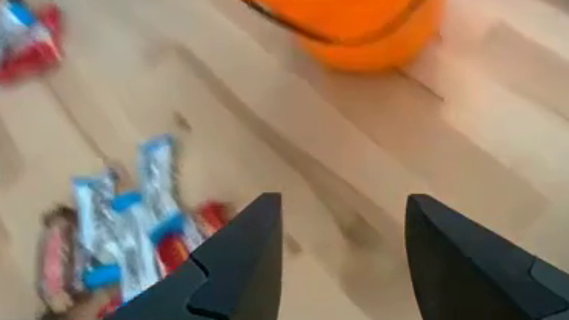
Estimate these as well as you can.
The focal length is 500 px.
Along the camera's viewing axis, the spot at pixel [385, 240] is 33.0 cm out.
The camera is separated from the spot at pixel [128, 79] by 46.1 cm.
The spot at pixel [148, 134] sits 42.9 cm from the camera.
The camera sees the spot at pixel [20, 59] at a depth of 51.9 cm.
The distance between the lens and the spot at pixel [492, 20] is 36.0 cm.
